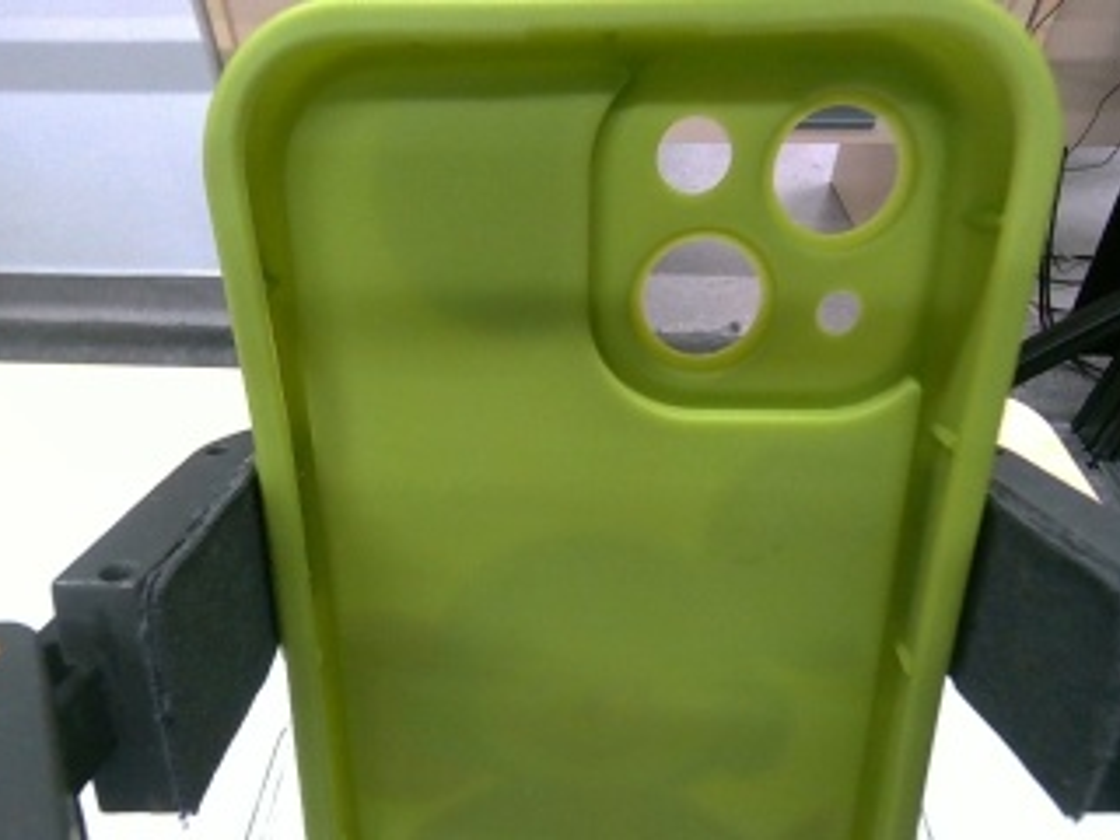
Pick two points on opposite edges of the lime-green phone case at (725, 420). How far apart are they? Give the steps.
True size ≈ 7.3 cm
Edge pixels: (253, 420), (999, 420)
Size in the image = 999 − 253 = 746 px
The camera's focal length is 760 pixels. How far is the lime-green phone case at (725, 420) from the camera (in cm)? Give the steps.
Depth = focal length × true size ÷ size in the image = 760 × 7.3 ÷ 746 = 7.4 cm
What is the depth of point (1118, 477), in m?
1.07
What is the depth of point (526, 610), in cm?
8.7
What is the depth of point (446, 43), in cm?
6.8
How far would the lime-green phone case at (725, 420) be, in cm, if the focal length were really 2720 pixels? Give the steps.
Depth = focal length × true size ÷ size in the image = 2720 × 7.3 ÷ 746 = 26.6 cm
